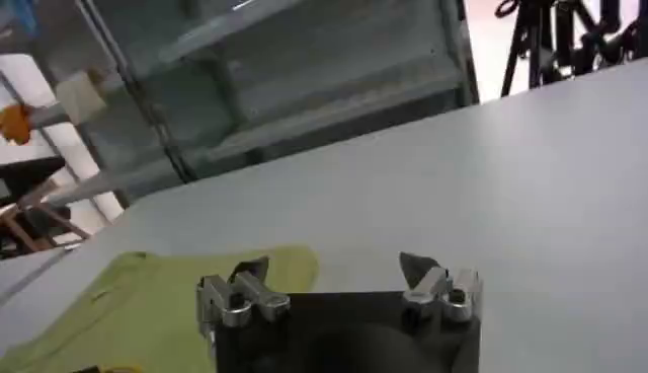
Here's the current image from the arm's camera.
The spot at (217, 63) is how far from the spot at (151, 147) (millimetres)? 643 mm
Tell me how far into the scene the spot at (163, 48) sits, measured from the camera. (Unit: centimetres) 110.6 cm
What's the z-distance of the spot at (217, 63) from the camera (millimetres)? 1412 mm
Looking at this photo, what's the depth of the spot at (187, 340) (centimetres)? 28.8 cm
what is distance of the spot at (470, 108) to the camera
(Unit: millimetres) 505 mm
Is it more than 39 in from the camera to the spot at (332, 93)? yes
